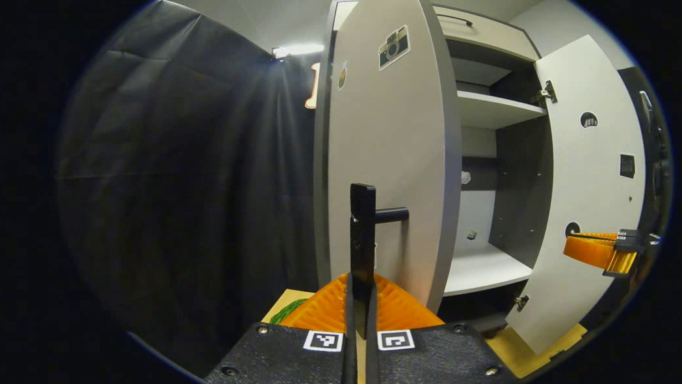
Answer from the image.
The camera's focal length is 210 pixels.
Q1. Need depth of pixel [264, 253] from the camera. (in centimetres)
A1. About 76.4 centimeters

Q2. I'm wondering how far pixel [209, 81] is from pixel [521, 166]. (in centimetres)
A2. About 97.6 centimeters

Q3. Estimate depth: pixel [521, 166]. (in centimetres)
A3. About 39.3 centimeters

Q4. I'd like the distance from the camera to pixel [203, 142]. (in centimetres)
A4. About 51.9 centimeters

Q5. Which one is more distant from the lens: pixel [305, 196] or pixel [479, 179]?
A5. Pixel [305, 196]

